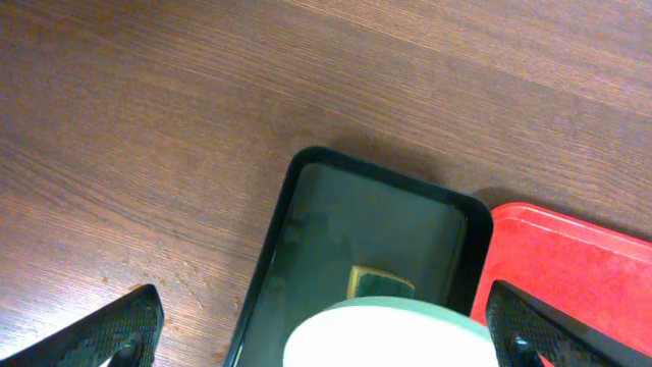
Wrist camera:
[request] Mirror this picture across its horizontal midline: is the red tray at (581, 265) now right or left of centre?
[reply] right
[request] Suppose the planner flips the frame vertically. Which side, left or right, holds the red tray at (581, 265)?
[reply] right
